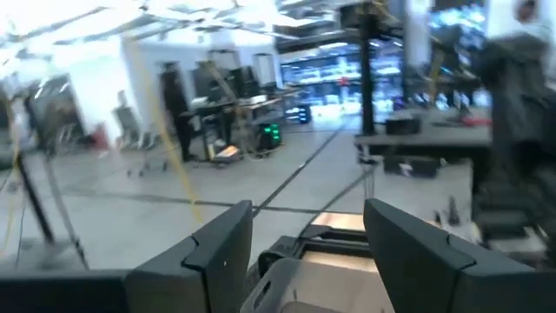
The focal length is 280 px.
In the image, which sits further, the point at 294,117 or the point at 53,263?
the point at 294,117

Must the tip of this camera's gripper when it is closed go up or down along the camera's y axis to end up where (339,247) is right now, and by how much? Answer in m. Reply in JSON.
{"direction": "down", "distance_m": 0.166}

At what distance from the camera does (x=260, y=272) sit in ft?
1.874

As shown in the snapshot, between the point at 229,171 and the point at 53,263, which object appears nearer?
the point at 53,263

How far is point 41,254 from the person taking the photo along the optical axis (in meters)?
2.192

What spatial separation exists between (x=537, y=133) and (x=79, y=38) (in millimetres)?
6248

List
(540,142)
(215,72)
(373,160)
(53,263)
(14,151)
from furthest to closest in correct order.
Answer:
(215,72) > (53,263) > (14,151) > (373,160) > (540,142)

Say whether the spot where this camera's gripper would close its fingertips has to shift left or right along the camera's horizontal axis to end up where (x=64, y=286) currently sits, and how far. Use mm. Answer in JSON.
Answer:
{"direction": "left", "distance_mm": 37}

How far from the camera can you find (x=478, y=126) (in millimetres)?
860

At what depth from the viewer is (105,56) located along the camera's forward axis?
5.061 metres

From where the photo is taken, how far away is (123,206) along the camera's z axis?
3.307 metres

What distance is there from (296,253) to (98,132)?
239.61 inches

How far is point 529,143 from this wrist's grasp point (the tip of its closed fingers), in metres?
0.387

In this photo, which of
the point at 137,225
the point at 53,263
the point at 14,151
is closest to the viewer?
the point at 14,151

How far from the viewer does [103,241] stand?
2572 millimetres

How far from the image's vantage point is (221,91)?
4.281m

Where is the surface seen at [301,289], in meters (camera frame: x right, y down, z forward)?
(0.037, 0.231, 0.497)

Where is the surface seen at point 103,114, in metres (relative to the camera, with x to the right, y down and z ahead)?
(-3.402, -0.867, 5.381)

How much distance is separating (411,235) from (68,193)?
195.18 inches

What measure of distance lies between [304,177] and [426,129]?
249.3 cm

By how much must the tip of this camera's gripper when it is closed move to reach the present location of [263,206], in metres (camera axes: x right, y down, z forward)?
(-0.178, 0.456, 2.730)

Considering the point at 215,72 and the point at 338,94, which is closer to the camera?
the point at 215,72

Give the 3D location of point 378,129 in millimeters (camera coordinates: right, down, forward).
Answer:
(344, -103, 986)

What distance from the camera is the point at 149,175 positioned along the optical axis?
4.347 meters

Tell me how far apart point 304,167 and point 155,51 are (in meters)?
3.703

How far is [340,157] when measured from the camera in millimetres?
3901

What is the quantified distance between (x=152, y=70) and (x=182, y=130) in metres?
1.578
